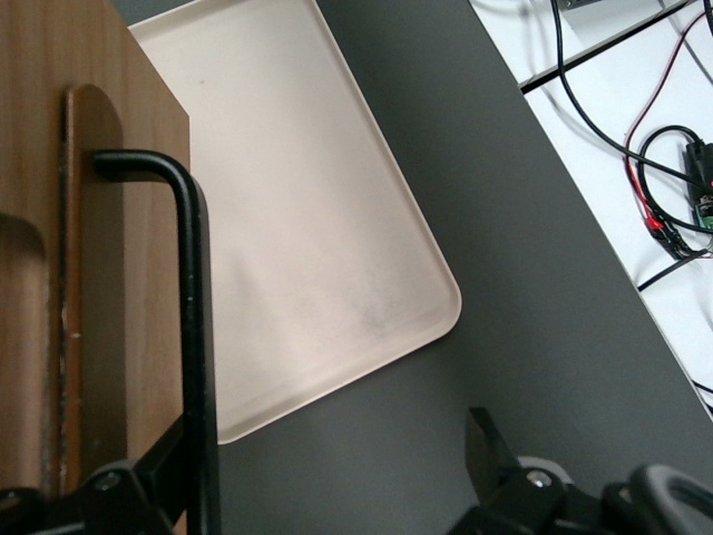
Find the handle bar and give the pixel. It may not be in the frame, in which case answer "null".
(196, 333)
